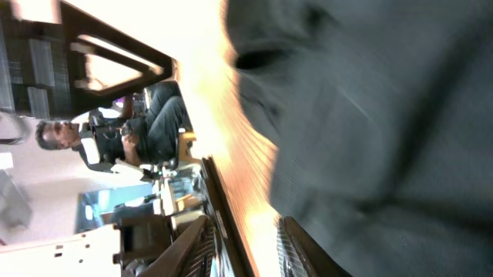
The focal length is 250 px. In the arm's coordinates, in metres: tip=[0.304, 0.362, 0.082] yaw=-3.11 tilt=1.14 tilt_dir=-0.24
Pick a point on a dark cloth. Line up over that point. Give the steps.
Dark cloth: pixel (414, 176)
Going straight down, the gripper lands at: (396, 190)
Error right in the image: about 0.007 m
Error up in the image: about 0.011 m
Image right, in the arm's axes = (cos(yaw), sin(yaw)) = (cos(-3.11), sin(-3.11)) = (-1.000, -0.032)
Image up, in the arm's axes = (-sin(yaw), cos(yaw)) = (0.032, -1.000)
Move = error right * image right + error up * image up = 0.007 * (-1.000, -0.032) + 0.011 * (0.032, -1.000) = (-0.007, -0.011) m
Target = tip + move = (0.304, 0.362) + (-0.007, -0.011) = (0.297, 0.351) m
Length of the move = sqrt((-0.007)^2 + (-0.011)^2) = 0.013 m
Lined up already (within 0.02 m)? 0.013 < 0.02, so yes
